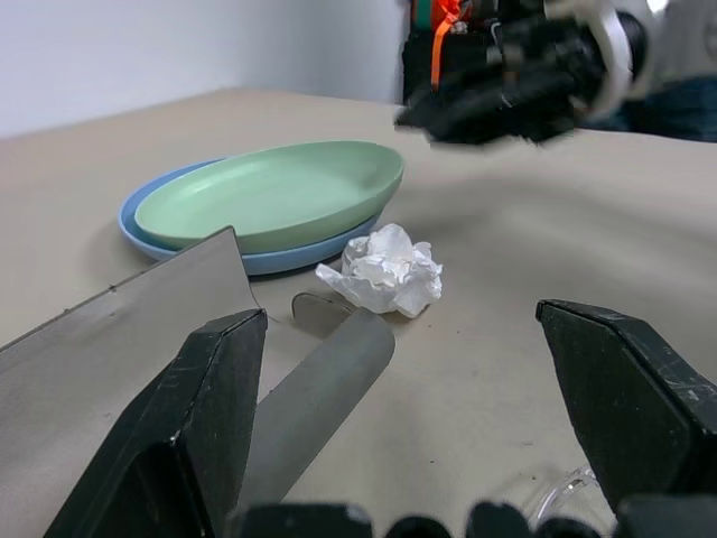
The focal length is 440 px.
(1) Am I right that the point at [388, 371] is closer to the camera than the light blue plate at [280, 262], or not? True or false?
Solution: true
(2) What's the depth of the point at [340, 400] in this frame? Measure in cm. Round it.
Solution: 18 cm
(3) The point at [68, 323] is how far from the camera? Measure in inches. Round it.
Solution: 6 in
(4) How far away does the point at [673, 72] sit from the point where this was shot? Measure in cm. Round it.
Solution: 24 cm
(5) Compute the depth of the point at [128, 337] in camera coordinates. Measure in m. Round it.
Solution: 0.19 m
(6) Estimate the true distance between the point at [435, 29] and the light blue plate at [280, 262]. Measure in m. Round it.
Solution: 0.94 m
